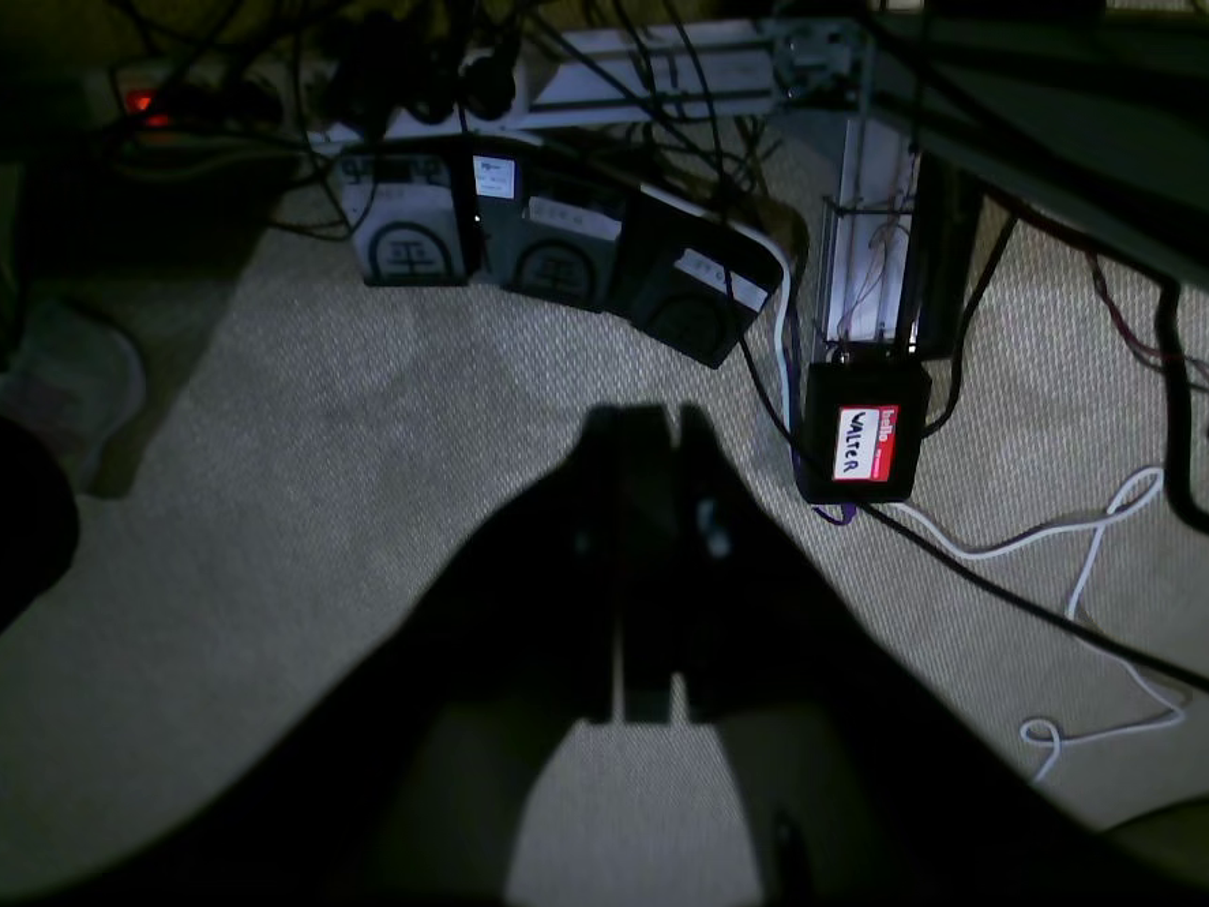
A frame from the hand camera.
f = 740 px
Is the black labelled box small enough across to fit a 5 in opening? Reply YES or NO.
YES

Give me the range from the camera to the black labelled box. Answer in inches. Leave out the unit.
24.5

